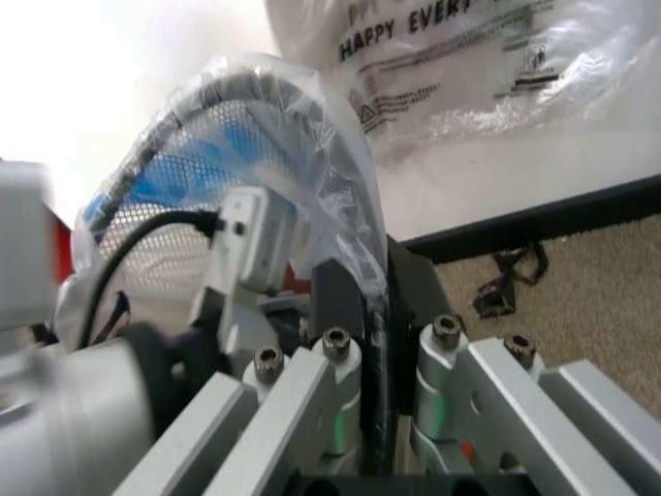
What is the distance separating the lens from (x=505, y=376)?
2.71 inches

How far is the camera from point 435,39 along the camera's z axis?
0.34 meters

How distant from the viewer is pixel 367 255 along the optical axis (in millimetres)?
107

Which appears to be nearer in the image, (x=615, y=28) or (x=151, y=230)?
(x=151, y=230)

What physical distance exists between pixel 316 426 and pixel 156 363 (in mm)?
100

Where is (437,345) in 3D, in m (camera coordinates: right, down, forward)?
(0.028, 0.018, 0.085)

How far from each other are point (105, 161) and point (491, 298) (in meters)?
0.65

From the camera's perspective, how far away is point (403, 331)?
9.3cm

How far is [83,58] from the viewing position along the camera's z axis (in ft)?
1.56

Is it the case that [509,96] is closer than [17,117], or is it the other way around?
[509,96]

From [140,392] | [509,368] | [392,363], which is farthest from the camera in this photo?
[140,392]

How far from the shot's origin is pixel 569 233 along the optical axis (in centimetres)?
46.7

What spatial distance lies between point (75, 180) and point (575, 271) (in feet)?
2.74

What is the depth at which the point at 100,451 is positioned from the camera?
123mm

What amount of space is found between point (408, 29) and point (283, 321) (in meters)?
0.28

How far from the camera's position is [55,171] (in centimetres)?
62.8

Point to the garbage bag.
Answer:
[309,155]

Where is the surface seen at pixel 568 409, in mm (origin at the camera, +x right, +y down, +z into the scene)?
(51, 25, 70)
